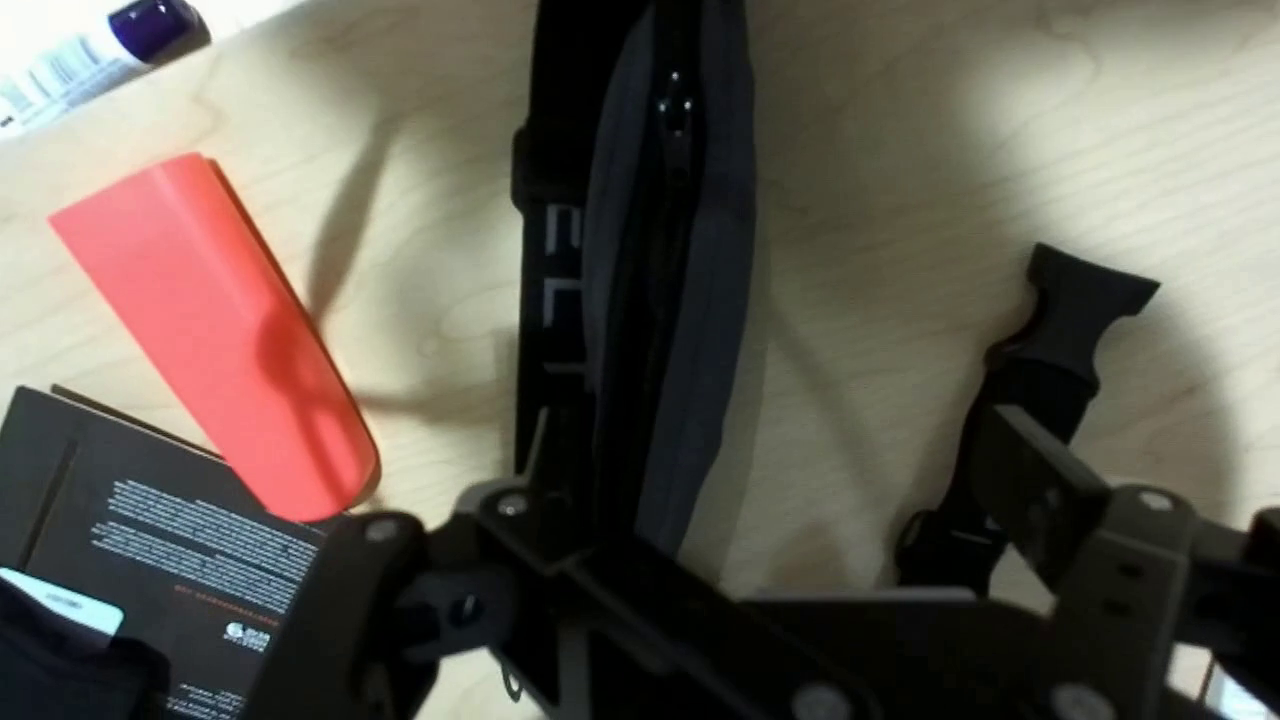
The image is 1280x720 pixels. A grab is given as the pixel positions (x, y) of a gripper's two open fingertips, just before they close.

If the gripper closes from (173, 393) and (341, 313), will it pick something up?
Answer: Yes

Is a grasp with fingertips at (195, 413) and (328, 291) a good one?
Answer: Yes

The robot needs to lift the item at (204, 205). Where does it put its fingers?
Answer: [[146, 389], [349, 277]]

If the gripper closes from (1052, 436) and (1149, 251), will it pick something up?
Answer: Yes

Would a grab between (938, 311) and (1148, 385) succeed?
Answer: Yes

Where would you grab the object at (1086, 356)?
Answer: [[1008, 425], [1116, 236]]

